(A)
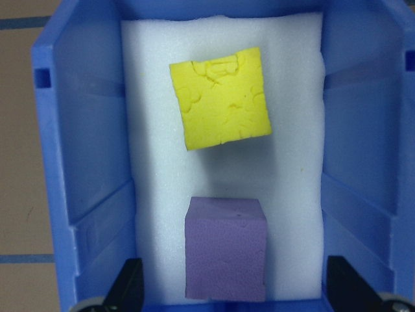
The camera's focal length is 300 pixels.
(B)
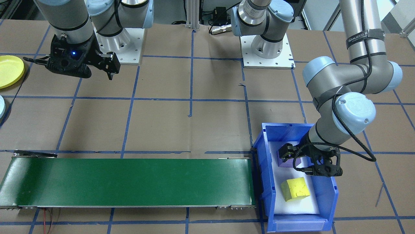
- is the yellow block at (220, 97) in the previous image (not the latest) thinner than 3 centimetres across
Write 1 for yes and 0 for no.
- 0
